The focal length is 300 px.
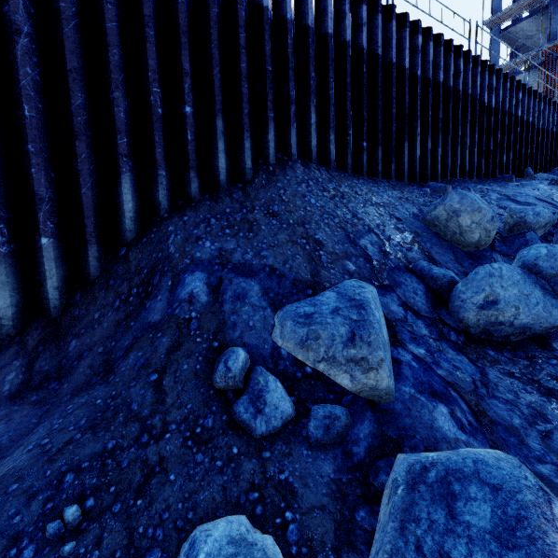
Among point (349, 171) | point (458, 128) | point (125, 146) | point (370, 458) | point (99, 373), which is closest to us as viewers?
point (370, 458)

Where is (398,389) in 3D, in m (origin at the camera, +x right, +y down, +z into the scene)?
(1.07, 0.99, 2.66)

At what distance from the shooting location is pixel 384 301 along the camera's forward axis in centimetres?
391

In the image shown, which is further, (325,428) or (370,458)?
(325,428)

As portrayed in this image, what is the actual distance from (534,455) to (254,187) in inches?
191

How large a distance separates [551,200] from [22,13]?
38.2 ft

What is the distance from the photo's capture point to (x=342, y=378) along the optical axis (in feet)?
7.77

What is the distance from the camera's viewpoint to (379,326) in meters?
2.46

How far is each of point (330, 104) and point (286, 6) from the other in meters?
1.80

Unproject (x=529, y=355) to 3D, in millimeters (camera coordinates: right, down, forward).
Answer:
(2940, 893, 3478)

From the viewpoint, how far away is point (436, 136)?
27.1 feet

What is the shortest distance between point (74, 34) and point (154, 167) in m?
1.80

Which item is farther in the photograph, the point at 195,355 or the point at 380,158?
the point at 380,158

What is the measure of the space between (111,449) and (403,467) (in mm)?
2230

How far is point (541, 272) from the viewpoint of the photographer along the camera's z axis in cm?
395

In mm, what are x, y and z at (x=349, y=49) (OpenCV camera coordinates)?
(1503, -4874, 6312)

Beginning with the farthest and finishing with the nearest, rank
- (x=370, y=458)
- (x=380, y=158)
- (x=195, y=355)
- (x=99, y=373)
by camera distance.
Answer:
(x=380, y=158), (x=99, y=373), (x=195, y=355), (x=370, y=458)

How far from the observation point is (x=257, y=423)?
2.51m

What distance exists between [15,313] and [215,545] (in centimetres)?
406

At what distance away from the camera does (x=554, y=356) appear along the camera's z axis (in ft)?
11.1

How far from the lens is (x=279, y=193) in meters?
5.19

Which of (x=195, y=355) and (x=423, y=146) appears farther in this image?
(x=423, y=146)

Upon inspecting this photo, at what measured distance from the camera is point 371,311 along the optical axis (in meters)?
2.58
